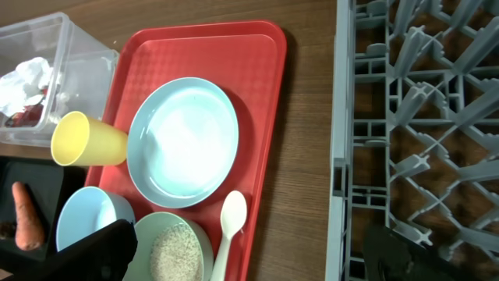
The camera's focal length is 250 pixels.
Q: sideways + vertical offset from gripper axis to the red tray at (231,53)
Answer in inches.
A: It's 1.0 in left and 1.3 in up in the gripper's frame.
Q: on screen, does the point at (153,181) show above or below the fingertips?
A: The point at (153,181) appears above the fingertips in the frame.
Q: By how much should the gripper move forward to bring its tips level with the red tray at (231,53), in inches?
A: Roughly 12.6 in ahead of the tips.
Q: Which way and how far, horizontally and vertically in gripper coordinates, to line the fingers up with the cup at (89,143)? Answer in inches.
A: Aligning the claw with the cup at (89,143) in gripper coordinates takes 8.2 in left and 2.8 in down.
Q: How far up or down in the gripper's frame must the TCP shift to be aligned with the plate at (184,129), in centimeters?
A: The up/down offset of the plate at (184,129) from the tool axis, in gripper coordinates, is 7.0 cm down.
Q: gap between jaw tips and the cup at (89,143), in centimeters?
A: approx 31.6 cm
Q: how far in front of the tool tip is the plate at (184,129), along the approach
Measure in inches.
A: That'd be 10.7 in.
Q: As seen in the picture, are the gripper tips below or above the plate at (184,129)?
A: The gripper tips appear below the plate at (184,129) in the picture.
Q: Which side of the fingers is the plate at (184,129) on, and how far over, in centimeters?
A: From here, 9.4 cm left.
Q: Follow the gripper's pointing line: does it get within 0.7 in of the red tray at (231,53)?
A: No.
